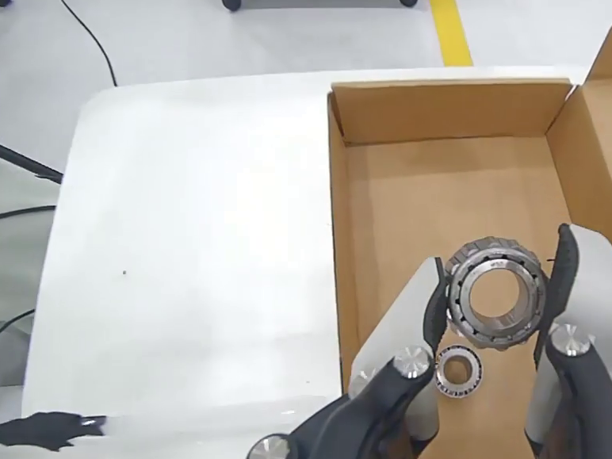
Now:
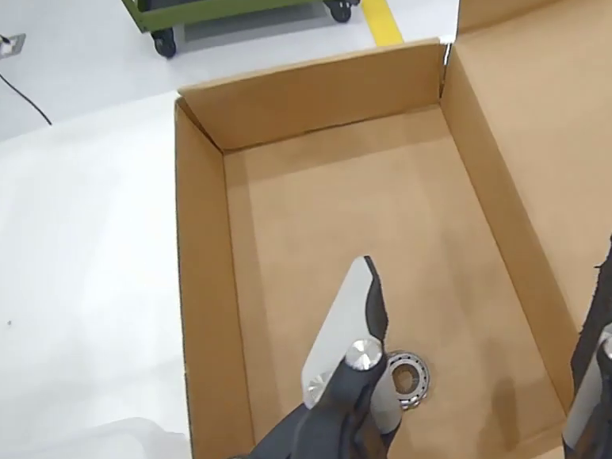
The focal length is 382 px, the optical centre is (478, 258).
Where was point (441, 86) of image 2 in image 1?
[553, 119]
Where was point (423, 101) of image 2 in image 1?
[534, 129]
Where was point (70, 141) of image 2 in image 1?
[192, 103]
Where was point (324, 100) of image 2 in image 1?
[452, 115]
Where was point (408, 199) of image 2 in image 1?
[513, 219]
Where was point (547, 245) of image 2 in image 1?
out of view
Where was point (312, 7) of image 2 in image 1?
out of view
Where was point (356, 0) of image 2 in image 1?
out of view
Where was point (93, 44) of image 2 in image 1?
out of view
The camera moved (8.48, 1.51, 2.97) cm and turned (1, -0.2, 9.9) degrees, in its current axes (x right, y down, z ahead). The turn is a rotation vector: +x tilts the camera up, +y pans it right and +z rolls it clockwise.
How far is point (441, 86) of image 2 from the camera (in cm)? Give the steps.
Match in image 1: (553, 119)
Lens distortion: small
With the camera's turn undone = (553, 119) rotated by (-1, 0.2, -9.9) degrees = (530, 116)
Shift in x = 530 − 441 = 89 px
Pixels from centre = 530 − 478 = 52 px
Depth = (focal length × move right − pixels from centre × move ahead) ÷ shift = (382 × 8.48 − 52 × 2.97) ÷ 89 = (3239.36 − 154.44) ÷ 89 = 3084.92 ÷ 89 = 34.7 cm
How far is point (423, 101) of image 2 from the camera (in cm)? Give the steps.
Match in image 1: (534, 129)
Lens distortion: small
With the camera's turn undone = (534, 129) rotated by (-1, 0.2, -9.9) degrees = (513, 129)
Shift in x = 513 − 423 = 90 px
Pixels from centre = 513 − 478 = 35 px
Depth = (focal length × move right − pixels from centre × move ahead) ÷ shift = (382 × 8.48 − 35 × 2.97) ÷ 90 = (3239.36 − 103.95) ÷ 90 = 3135.41 ÷ 90 = 34.8 cm
